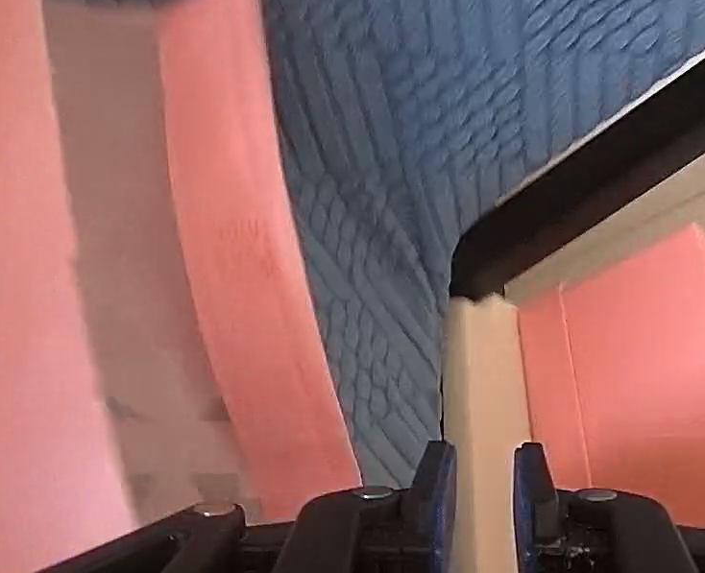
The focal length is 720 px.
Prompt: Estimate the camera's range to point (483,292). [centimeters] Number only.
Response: 41.7

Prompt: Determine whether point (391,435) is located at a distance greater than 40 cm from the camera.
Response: No.

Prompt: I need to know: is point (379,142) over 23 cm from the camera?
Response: Yes.

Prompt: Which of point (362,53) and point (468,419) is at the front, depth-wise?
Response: point (362,53)

